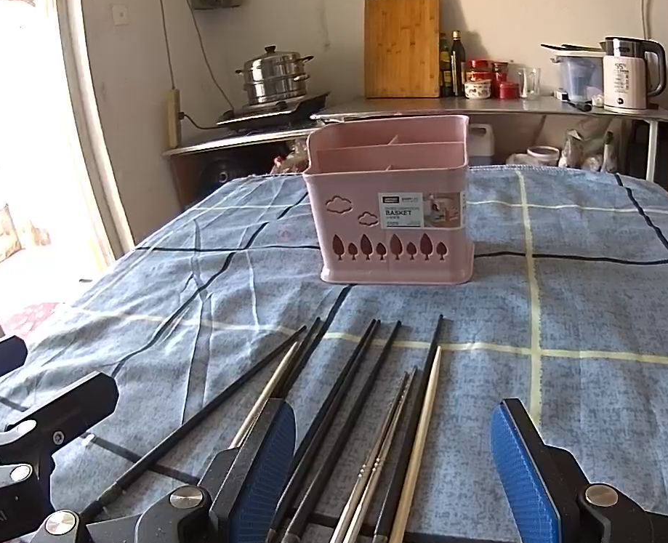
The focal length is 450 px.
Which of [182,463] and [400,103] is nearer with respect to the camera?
[182,463]

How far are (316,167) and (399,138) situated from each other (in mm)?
91

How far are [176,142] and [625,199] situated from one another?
63.05 inches

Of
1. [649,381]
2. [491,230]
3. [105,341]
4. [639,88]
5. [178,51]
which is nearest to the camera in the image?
[649,381]

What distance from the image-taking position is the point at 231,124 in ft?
5.189

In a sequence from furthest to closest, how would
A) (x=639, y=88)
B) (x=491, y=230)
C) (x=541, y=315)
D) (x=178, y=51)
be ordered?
(x=178, y=51) → (x=639, y=88) → (x=491, y=230) → (x=541, y=315)

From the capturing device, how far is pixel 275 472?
0.097 m

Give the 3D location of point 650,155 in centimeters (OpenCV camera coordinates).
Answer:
(95.2, -37.5, 108.9)

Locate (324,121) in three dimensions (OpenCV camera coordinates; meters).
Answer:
(-0.040, -0.507, 1.456)

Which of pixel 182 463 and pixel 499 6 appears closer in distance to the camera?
pixel 182 463

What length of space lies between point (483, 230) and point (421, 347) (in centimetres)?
21.9

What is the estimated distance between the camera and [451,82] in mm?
1593

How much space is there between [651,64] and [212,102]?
5.660 ft

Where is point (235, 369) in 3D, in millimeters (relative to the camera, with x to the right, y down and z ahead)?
(-78, 75, 339)

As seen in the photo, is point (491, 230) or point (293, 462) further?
point (491, 230)

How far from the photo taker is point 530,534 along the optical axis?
0.072 meters

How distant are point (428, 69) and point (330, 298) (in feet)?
4.808

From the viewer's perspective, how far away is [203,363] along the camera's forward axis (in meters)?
0.352

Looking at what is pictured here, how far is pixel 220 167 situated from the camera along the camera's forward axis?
1773mm

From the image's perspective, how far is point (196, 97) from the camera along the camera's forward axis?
1772mm

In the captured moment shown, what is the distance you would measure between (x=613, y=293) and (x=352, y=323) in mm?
230

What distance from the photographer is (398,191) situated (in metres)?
0.380

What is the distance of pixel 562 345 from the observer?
0.293m
